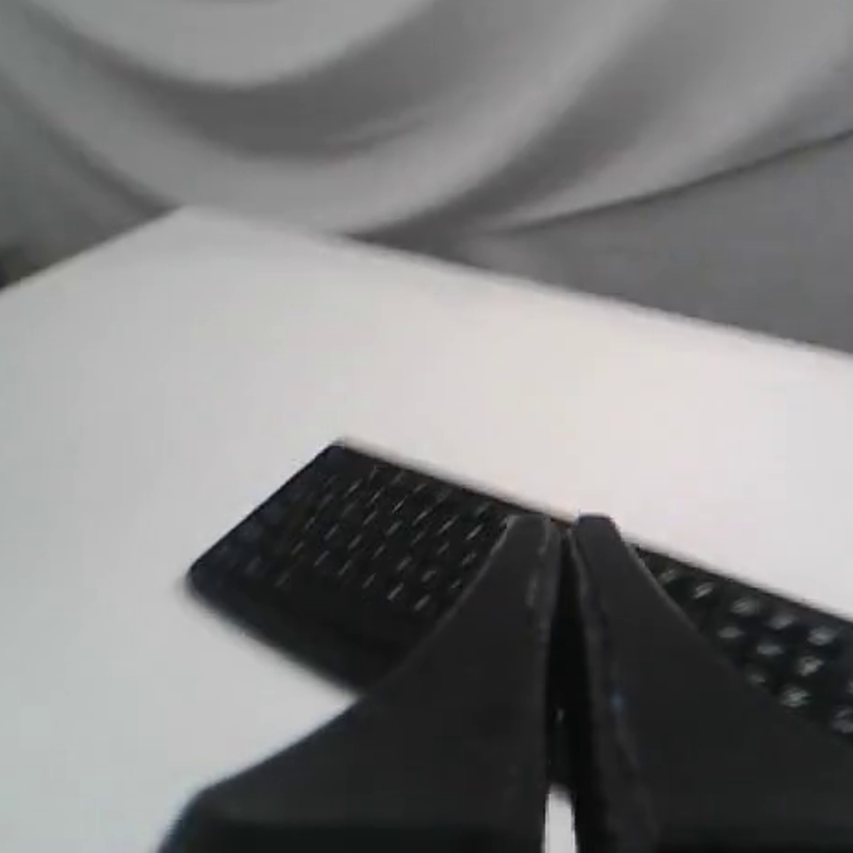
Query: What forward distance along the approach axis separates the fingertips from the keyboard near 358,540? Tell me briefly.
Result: I'd say 377 mm.
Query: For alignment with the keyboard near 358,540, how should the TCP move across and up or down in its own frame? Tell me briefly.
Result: It's 112 mm to the left and 211 mm down.
